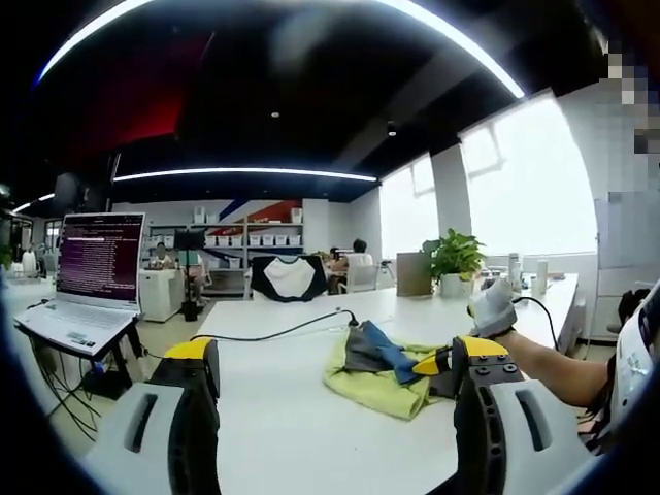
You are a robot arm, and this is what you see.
Query: camera to the spot at pixel column 391, row 130 distance pls
Reply in plain English.
Result: 8.4 feet or so.
Query: Which is farther from the spot the photo was taken from, the spot at pixel column 349, row 186 or the spot at pixel column 461, row 344? Reply in plain English.
Result: It's the spot at pixel column 349, row 186.
Query: The spot at pixel column 206, row 334 is how far from the camera? Reply in plain English.
Result: Close to 1.8 feet.
